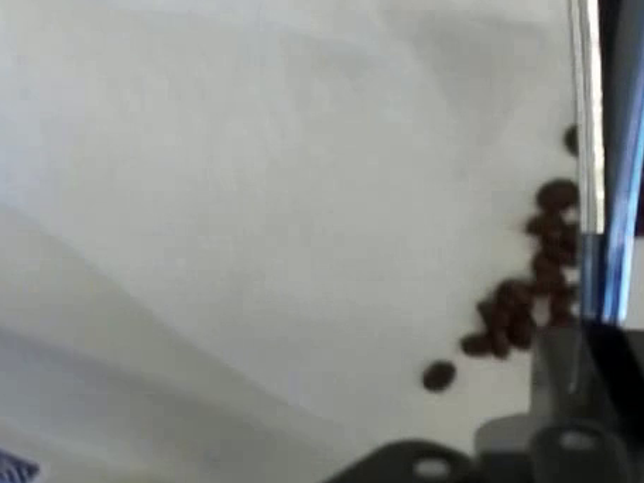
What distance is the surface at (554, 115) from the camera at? 24 cm
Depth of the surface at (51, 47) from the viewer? 25 cm
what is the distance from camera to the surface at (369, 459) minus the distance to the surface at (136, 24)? -12 cm
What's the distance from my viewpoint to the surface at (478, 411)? 27 cm
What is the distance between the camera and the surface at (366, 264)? 26 cm
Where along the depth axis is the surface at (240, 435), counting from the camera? 29 cm
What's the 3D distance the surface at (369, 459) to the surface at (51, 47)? 16 cm
